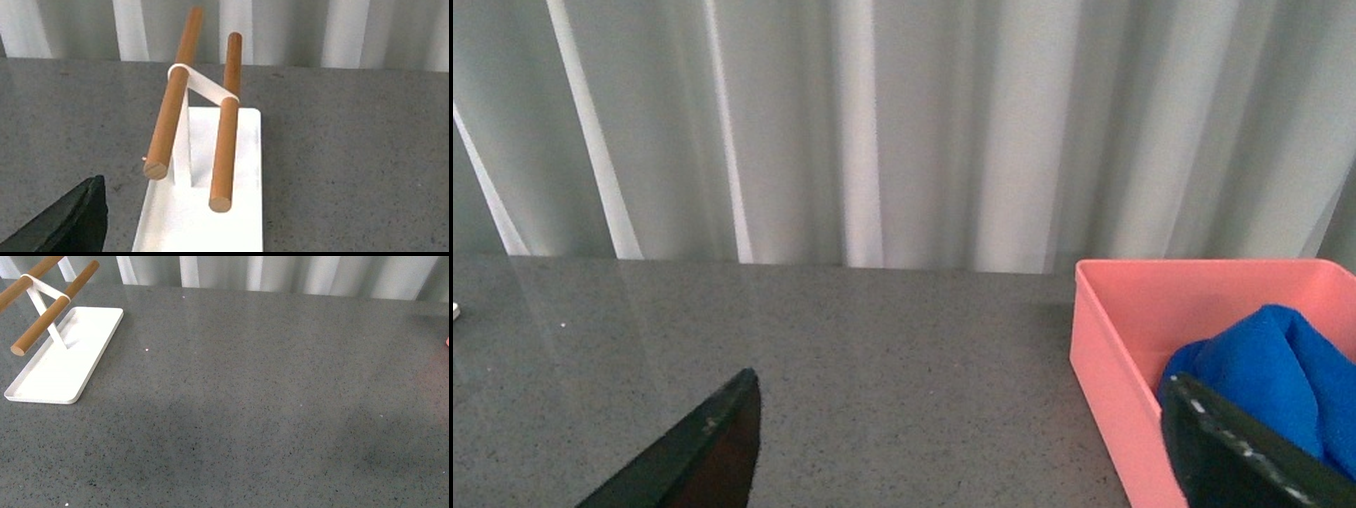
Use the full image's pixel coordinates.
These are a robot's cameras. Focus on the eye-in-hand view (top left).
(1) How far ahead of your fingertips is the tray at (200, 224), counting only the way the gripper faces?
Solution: 255 mm
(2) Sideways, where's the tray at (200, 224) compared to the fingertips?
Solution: left by 64 mm
